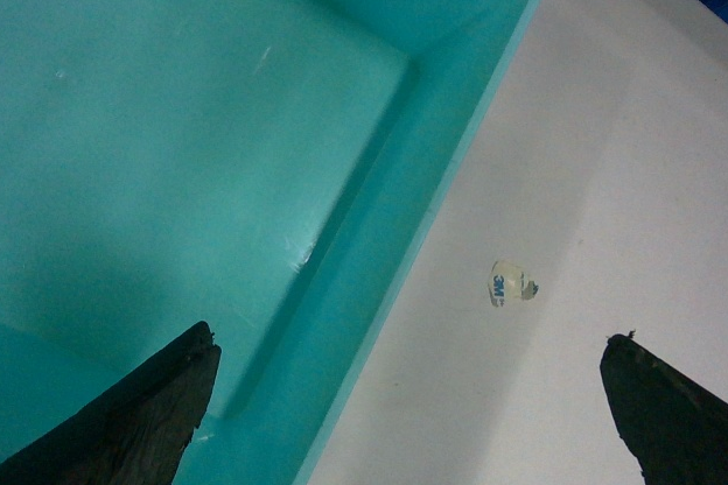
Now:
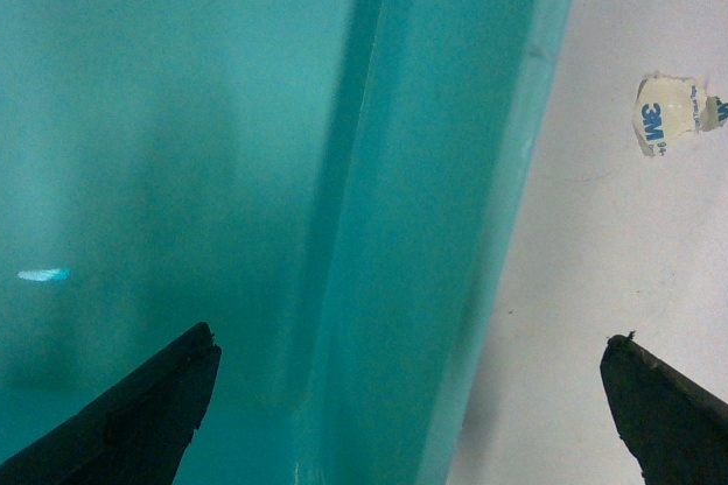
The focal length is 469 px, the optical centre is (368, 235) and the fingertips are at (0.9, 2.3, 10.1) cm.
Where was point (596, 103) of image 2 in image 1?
[470, 268]
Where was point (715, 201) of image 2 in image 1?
[527, 342]
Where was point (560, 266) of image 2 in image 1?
[434, 361]
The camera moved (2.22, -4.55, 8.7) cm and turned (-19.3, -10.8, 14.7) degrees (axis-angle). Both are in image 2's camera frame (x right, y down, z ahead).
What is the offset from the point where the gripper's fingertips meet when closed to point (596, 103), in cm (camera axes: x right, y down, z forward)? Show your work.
Match in image 1: (470, 268)
Lens distortion: small
Corrected for the turn = (470, 268) rotated by (19.3, 10.8, -14.7) degrees = (559, 62)
Parallax in y = 62 - 103 = -41 px
Pixels from centre = 62 - 235 = -173 px
Depth = (focal length * move down - pixels from centre * move ahead) / parallax = (469 * (-4.55) - (-173) * 8.7) / (-41) = (-2133.95 - (-1505.1)) / (-41) = -628.85 / (-41) = 15.3 cm
Right of the camera = (x - centre x) * depth / focal length = (596 - 368) * 15.3 / 469 = 7.4 cm
Down from the camera = (y - centre y) * depth / focal length = (103 - 235) * 15.3 / 469 = -4.3 cm
From the fingertips = (right, down, depth) - fingertips = (7.4, -4.3, 15.3) - (0.9, 2.3, 10.1) = (6.5, -6.6, 5.2) cm
Between the fingers? no
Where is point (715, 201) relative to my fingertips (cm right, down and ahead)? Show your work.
Match in image 1: (527, 342)
Lens distortion: small
Corrected for the turn = (527, 342) rotated by (19.3, 10.8, -14.7) degrees = (636, 126)
Parallax in x = 636 - 715 = -79 px
Pixels from centre = 636 - 368 = 268 px
Depth = (focal length * move right - pixels from centre * move ahead) / parallax = (469 * 2.22 - 268 * 8.7) / (-79) = (1041.18 - 2331.6) / (-79) = -1290.42 / (-79) = 16.3 cm
Right of the camera = (x - centre x) * depth / focal length = (715 - 368) * 16.3 / 469 = 12.1 cm
Down from the camera = (y - centre y) * depth / focal length = (201 - 235) * 16.3 / 469 = -1.2 cm
From the fingertips = (right, down, depth) - fingertips = (12.1, -1.2, 16.3) - (0.9, 2.3, 10.1) = (11.2, -3.5, 6.2) cm
Between the fingers? no
